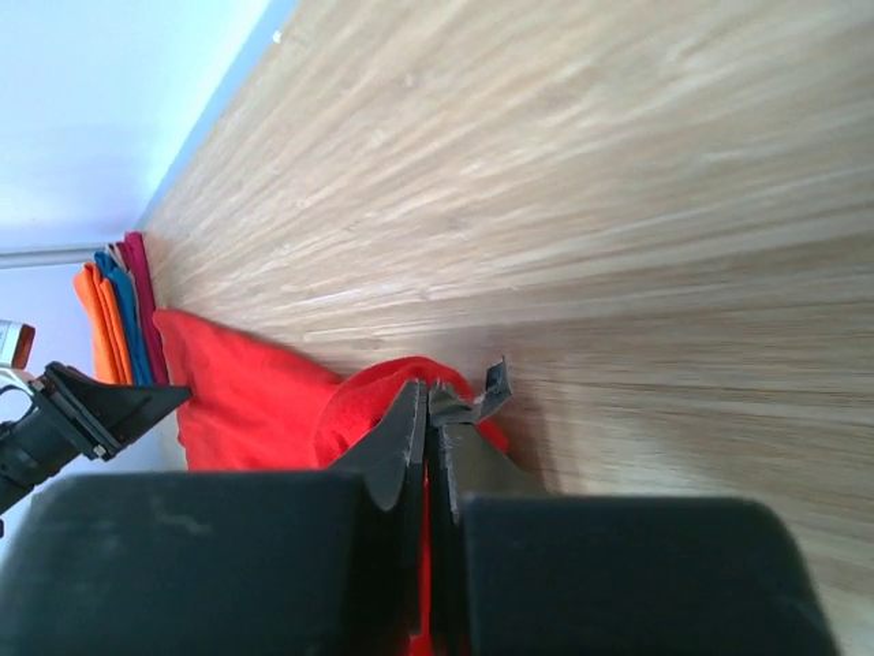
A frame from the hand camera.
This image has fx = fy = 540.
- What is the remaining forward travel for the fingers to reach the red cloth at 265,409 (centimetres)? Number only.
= 10.5
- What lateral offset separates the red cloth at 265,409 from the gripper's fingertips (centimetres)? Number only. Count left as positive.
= 11.4
